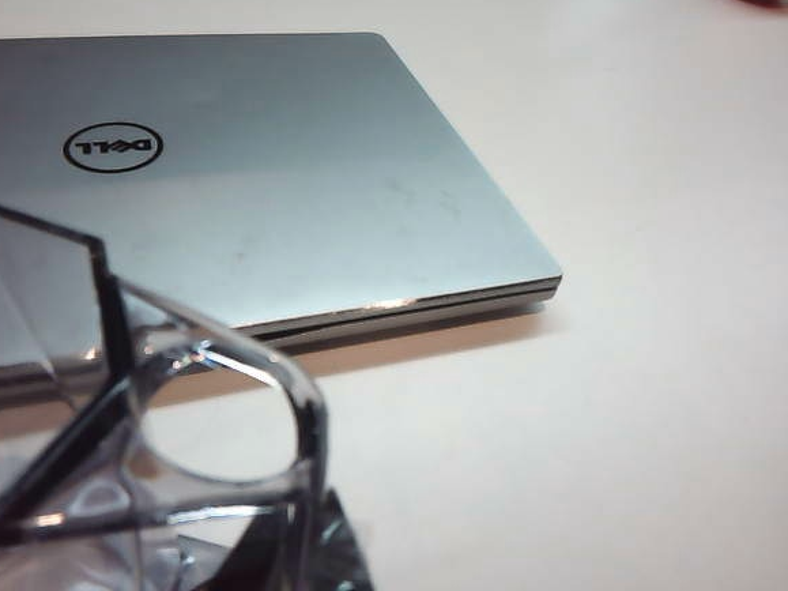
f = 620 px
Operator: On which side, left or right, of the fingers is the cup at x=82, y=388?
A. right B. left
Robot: B.
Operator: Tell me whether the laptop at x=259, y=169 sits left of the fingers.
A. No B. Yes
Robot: B.
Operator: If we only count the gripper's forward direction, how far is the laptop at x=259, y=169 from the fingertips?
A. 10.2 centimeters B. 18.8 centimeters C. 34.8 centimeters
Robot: B.
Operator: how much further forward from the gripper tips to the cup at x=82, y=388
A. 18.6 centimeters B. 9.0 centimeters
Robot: B.
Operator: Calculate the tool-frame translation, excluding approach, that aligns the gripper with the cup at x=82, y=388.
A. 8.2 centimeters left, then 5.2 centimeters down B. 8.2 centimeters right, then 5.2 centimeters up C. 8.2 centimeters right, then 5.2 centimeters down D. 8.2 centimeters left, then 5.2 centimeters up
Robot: A.
